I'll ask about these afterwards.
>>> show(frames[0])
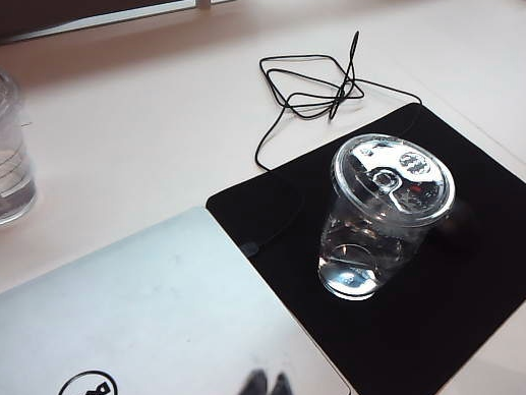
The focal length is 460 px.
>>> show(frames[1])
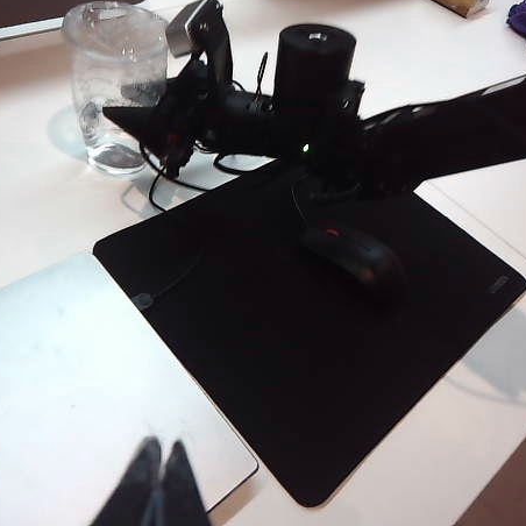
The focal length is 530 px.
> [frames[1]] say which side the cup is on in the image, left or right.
Left.
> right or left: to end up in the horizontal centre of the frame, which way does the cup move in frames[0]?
Left.
